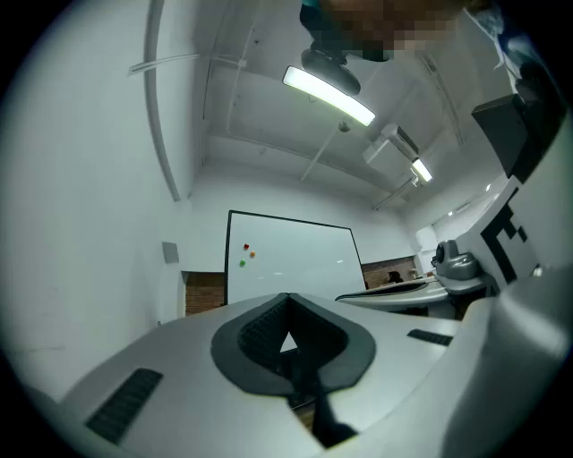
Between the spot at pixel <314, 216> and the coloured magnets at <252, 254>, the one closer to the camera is the coloured magnets at <252, 254>.
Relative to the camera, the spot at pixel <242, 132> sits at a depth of 1.7m.
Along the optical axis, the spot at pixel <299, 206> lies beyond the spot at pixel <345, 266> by 1.0m.
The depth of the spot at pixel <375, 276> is 2.3m.
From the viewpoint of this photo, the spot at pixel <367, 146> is 2.0m away.
